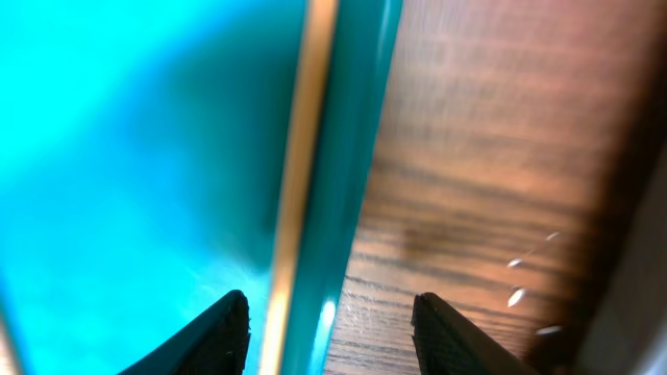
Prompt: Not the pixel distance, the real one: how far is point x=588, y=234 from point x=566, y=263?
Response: It comes to 11 millimetres.

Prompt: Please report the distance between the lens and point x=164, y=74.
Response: It's about 94 millimetres away.

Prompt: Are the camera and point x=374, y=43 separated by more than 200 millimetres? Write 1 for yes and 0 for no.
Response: 0

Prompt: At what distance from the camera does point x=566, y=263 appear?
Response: It's about 110 millimetres away.

